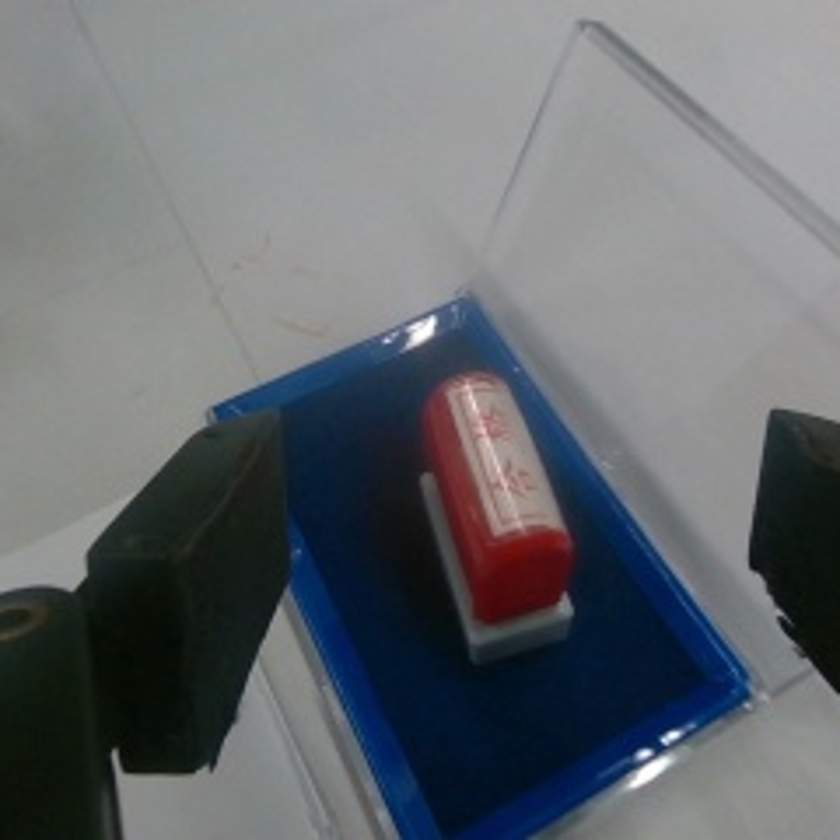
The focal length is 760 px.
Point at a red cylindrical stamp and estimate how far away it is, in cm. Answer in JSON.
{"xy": [512, 547], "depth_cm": 14.1}
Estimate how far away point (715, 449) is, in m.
0.217
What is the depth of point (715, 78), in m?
0.308
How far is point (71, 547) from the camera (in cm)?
20.6
